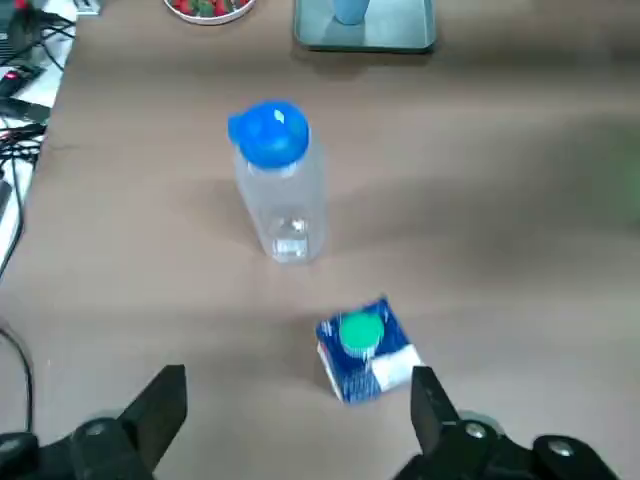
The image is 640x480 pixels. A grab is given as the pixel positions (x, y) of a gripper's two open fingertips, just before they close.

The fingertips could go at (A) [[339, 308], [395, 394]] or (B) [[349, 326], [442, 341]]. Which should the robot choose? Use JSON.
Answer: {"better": "A", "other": "finger_hits_object"}

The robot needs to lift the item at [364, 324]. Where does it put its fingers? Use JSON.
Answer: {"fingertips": [[318, 371], [408, 331]]}

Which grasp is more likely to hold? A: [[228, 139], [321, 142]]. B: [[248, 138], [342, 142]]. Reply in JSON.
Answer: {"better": "A", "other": "finger_hits_object"}

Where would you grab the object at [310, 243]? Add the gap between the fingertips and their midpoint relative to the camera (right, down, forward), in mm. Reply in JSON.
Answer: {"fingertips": [[226, 158], [322, 148]], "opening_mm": 87, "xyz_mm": [-42, -83, 350]}

